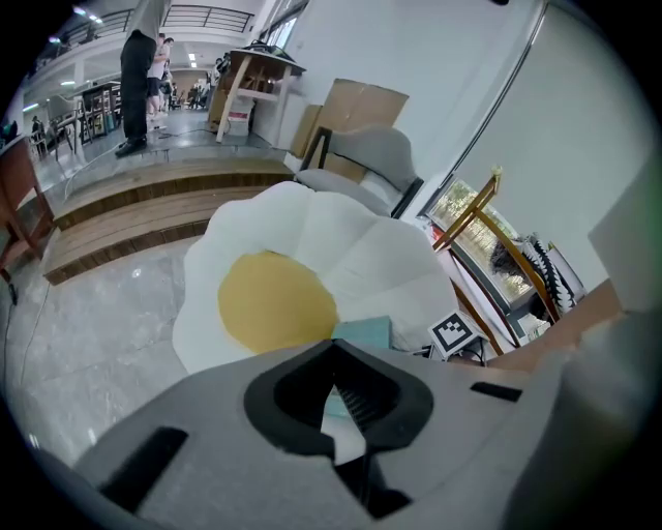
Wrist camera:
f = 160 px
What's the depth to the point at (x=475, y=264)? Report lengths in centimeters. Roughly 76.1 cm
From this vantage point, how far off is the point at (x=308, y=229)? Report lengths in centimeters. Roughly 54.6 cm
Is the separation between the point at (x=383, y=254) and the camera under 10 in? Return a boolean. False
